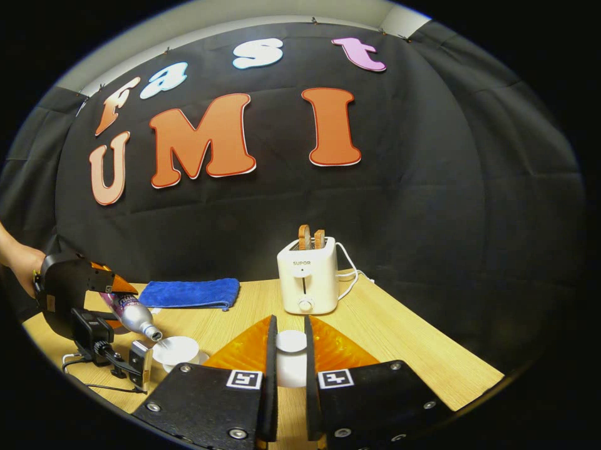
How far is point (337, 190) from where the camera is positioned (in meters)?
0.578

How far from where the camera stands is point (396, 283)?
0.625 metres

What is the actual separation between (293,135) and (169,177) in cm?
41.1

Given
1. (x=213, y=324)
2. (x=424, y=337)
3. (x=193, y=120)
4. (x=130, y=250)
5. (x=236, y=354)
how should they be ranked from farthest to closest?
(x=130, y=250)
(x=193, y=120)
(x=213, y=324)
(x=424, y=337)
(x=236, y=354)

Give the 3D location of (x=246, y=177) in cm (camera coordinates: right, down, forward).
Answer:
(-15.3, -15.6, 54.8)

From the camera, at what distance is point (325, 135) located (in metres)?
0.528

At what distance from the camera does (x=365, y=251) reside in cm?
63.5

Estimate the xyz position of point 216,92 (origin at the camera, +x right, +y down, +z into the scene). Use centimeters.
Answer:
(-26.3, -50.2, 47.4)

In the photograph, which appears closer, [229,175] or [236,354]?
[236,354]

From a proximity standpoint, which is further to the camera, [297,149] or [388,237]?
[388,237]

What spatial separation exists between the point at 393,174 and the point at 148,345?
829 mm

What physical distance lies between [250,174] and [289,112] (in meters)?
0.246

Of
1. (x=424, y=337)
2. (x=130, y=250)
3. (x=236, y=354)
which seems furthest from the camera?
(x=130, y=250)

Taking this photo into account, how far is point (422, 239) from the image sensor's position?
551 millimetres

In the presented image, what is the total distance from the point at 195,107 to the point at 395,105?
663 millimetres

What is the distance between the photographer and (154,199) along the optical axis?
0.526 meters

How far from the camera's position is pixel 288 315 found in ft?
1.343

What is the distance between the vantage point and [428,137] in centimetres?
47.5

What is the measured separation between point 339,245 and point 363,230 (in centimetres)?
9.3

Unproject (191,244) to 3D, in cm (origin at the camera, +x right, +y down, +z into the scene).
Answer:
(-35.2, 6.9, 57.3)

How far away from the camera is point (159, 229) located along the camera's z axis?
54.7 centimetres

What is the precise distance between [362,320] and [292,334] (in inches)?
11.61

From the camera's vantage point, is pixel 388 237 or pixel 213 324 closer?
pixel 213 324
